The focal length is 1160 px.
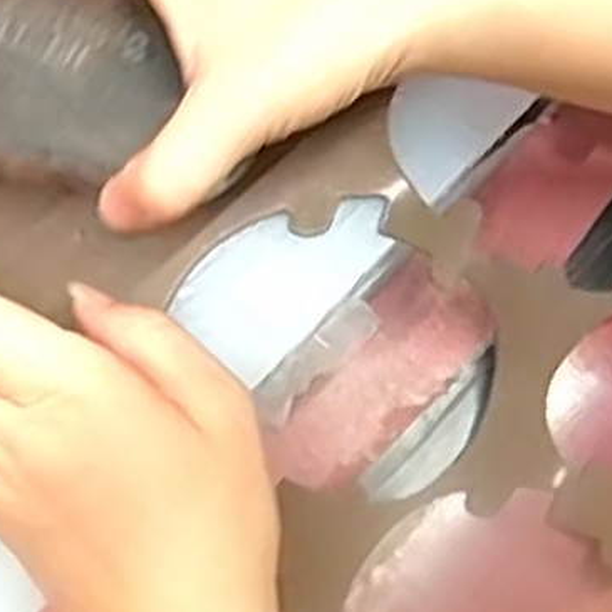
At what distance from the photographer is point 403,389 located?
1.337 feet

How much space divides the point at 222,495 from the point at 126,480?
0.025 meters

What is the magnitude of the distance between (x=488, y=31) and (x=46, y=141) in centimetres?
12.1

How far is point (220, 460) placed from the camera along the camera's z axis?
29.3cm

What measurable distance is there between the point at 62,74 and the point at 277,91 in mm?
64

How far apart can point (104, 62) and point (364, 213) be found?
9.2 cm

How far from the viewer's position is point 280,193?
0.356 m

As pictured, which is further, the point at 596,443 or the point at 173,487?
the point at 596,443

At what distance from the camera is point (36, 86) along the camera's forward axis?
31.6 centimetres

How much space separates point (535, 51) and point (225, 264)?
11.1cm

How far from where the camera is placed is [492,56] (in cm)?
31.0

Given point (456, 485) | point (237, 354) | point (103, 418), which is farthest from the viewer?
point (456, 485)

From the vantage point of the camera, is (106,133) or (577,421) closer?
(106,133)

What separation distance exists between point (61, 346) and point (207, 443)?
0.044 m

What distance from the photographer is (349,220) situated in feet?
1.180

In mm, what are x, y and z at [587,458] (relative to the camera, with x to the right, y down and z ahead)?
(97, 53, 412)

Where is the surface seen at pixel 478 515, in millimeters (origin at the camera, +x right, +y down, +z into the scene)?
(60, 72, 410)

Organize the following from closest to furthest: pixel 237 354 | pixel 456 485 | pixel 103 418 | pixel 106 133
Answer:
pixel 103 418 → pixel 106 133 → pixel 237 354 → pixel 456 485

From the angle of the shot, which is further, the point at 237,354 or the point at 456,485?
the point at 456,485

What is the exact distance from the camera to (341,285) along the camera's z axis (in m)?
0.360

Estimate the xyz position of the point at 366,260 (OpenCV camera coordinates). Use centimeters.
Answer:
(1.8, -1.4, 36.0)

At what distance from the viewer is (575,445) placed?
415 mm

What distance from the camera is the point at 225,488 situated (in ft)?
0.957
